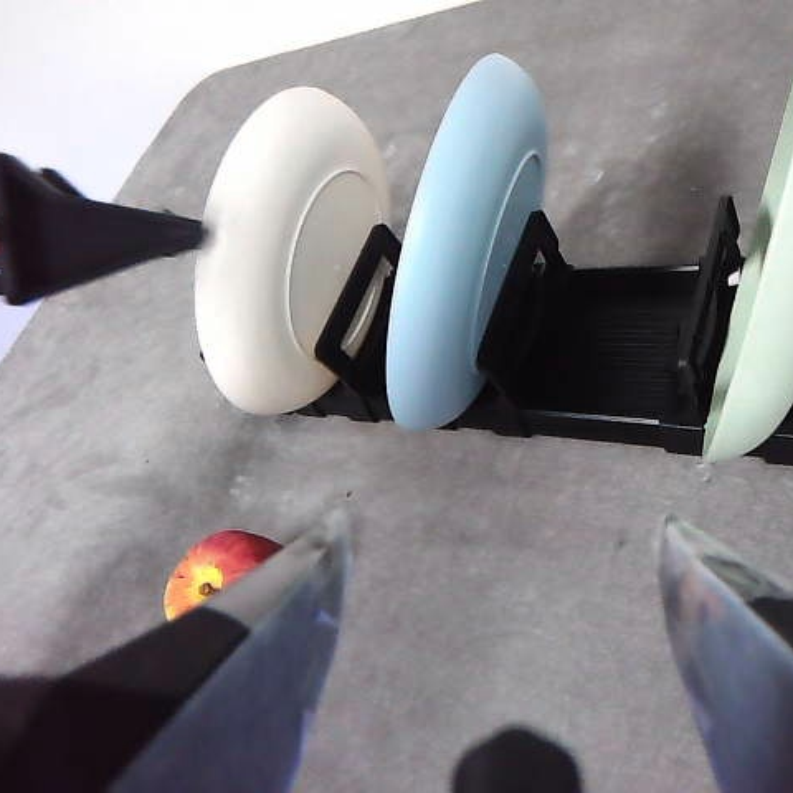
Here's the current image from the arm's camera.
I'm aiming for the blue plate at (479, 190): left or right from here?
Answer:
left
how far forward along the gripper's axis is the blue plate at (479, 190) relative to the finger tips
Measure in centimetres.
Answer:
20.7
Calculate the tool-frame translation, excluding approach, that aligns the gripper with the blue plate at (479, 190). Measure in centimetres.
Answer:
left: 1.0 / up: 3.9
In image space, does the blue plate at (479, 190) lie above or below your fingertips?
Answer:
above
